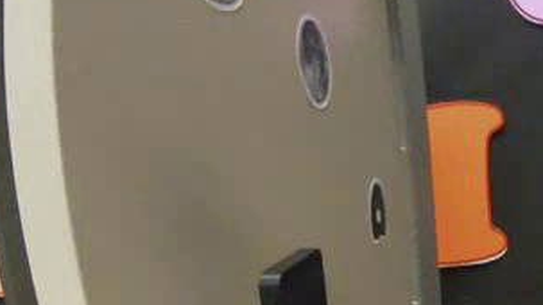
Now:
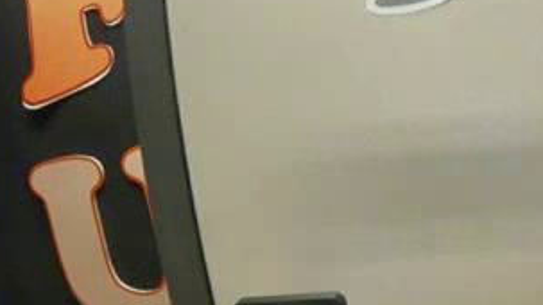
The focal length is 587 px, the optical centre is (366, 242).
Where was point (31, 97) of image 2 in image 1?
out of view
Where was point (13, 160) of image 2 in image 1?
out of view
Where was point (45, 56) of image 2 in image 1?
out of view
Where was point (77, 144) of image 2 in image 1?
out of view
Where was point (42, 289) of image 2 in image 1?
out of view
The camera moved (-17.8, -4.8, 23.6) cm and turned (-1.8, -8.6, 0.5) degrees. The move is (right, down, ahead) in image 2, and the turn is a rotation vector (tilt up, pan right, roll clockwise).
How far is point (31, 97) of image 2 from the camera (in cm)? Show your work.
Same point in image 1: out of view, so can't triangulate
Depth ≈ 67.5 cm
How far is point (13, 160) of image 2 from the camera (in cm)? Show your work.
Same point in image 1: out of view, so can't triangulate
Depth ≈ 69.3 cm
